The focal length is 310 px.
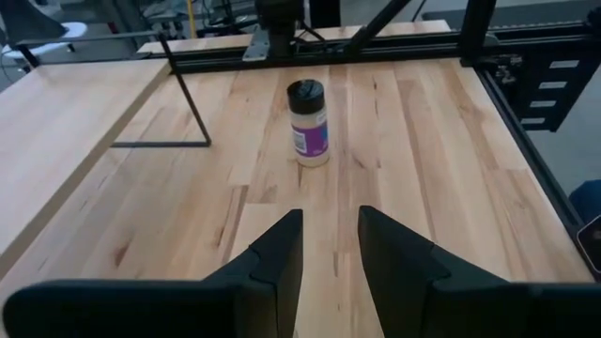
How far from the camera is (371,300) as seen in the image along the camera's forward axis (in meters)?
0.294

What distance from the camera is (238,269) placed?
0.205ft

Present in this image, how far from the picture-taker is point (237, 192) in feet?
1.344

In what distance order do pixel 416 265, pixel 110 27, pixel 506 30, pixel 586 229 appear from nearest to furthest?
1. pixel 416 265
2. pixel 586 229
3. pixel 506 30
4. pixel 110 27

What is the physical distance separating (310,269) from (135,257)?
20.8 cm

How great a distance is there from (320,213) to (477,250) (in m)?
0.173

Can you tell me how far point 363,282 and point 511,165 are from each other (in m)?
0.253

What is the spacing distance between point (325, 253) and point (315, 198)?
0.259 ft

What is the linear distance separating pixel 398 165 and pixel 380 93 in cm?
17.7

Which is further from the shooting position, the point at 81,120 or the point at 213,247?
the point at 213,247

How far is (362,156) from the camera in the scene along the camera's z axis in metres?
0.432

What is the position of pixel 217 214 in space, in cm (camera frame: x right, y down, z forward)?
(-10.9, 5.5, 38.8)

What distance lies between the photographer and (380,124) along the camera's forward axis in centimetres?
47.5

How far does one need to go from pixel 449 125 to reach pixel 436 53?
21.2 cm

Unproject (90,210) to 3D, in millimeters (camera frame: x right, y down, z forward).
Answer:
(-294, 54, 416)

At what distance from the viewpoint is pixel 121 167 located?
473 mm

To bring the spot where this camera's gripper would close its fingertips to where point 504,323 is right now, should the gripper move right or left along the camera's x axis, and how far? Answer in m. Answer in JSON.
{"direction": "right", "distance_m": 0.017}

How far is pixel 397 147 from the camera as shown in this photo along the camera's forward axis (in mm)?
435

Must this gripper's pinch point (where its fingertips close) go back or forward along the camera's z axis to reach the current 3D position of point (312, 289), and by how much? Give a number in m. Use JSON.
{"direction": "forward", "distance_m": 0.198}

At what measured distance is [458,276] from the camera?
0.060 meters

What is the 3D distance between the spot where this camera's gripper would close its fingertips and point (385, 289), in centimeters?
3.3

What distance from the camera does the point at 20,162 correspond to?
265mm

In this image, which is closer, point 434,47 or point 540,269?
point 540,269

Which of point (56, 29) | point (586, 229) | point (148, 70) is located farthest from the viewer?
point (56, 29)

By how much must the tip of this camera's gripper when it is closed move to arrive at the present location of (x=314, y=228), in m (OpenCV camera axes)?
(0.003, 0.048, 0.249)

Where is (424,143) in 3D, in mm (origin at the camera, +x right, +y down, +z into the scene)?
(175, -41, 436)

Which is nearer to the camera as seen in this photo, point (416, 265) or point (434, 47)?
point (416, 265)
